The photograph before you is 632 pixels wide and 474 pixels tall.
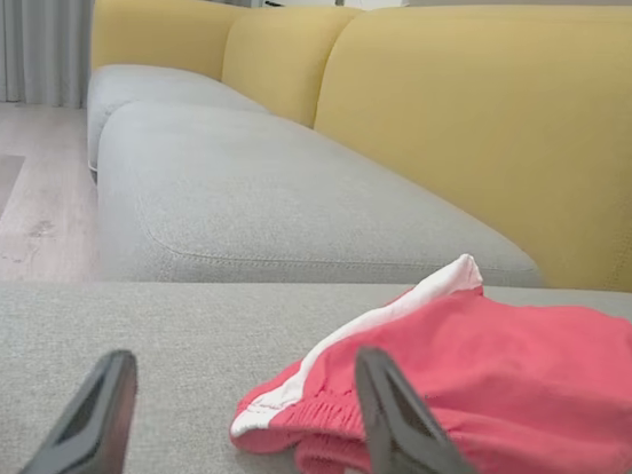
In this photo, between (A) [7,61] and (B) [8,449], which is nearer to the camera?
(B) [8,449]

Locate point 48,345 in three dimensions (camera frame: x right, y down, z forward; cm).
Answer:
(-15.0, 6.0, 29.4)

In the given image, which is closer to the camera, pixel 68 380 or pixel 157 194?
pixel 68 380

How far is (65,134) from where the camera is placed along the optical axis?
8.531ft

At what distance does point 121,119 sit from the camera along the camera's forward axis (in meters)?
1.304

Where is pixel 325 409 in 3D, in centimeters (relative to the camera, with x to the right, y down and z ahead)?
(0.4, 6.8, 21.6)

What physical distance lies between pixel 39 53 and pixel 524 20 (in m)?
3.064

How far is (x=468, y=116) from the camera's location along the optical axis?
1.080 m

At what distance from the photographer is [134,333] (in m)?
0.326

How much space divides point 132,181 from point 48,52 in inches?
115.69

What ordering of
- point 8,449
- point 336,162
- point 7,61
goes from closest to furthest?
1. point 8,449
2. point 336,162
3. point 7,61

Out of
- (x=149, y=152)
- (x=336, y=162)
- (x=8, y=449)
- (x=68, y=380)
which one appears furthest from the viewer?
(x=336, y=162)

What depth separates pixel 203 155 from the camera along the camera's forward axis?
3.025ft

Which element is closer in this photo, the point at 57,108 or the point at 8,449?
the point at 8,449

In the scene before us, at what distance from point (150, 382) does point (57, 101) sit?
3575mm

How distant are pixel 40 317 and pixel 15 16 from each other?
347.3 cm

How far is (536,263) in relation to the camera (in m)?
0.843

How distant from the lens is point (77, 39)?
3.321 metres

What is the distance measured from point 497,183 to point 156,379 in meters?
0.814

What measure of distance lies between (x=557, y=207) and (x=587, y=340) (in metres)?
0.559

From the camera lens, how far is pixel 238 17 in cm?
270.1

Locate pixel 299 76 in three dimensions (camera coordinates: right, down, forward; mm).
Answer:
(-56, -491, 1833)

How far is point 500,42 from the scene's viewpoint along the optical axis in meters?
1.046
